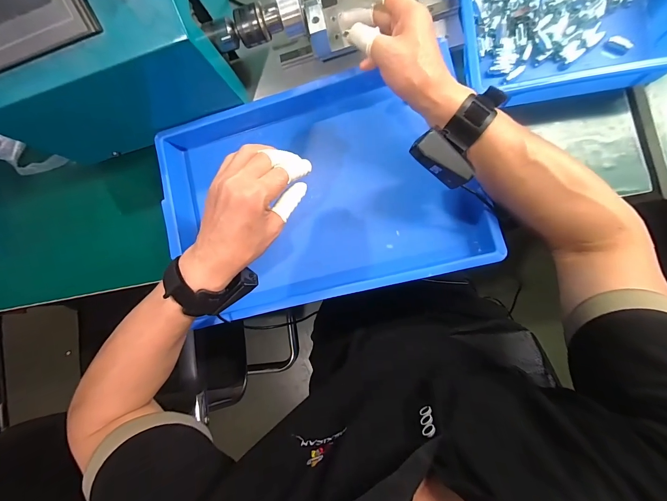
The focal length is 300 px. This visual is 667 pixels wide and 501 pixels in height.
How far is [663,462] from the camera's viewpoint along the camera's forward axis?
0.581 feet

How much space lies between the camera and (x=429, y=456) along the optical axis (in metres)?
0.221

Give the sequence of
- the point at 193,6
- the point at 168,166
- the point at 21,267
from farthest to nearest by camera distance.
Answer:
1. the point at 21,267
2. the point at 168,166
3. the point at 193,6

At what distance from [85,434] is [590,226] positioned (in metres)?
0.544

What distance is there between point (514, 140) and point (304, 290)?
310mm

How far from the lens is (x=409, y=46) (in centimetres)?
30.5

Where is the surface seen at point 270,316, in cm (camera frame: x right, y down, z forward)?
(-24.7, 25.7, 118.4)

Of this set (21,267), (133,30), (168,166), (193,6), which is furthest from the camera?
(21,267)

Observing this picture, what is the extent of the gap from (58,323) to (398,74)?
3.374 feet

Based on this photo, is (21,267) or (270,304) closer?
(270,304)

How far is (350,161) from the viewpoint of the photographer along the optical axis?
0.437 meters

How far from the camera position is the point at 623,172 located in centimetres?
37.5

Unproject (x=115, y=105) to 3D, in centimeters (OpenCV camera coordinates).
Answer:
(-32.9, -21.8, 45.7)

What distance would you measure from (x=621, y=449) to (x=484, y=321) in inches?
12.60

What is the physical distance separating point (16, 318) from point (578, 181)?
110.8cm

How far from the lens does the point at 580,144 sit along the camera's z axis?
0.388 m

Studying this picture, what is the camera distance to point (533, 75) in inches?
15.62

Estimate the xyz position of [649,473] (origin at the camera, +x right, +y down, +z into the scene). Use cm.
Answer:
(18.3, 12.9, 17.6)

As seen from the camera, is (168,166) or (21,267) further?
(21,267)

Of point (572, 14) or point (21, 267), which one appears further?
point (21, 267)

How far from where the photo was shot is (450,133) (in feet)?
1.067

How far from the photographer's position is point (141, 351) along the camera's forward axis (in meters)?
0.305

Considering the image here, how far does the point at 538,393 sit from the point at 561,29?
0.430 metres
